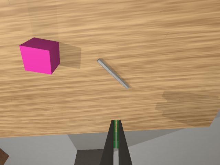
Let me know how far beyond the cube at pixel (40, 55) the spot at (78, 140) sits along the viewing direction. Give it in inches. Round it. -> 57 inches
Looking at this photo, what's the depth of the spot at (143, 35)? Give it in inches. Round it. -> 6 inches
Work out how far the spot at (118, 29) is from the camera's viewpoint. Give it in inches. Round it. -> 5 inches
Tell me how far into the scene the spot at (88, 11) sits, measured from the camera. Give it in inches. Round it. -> 5 inches
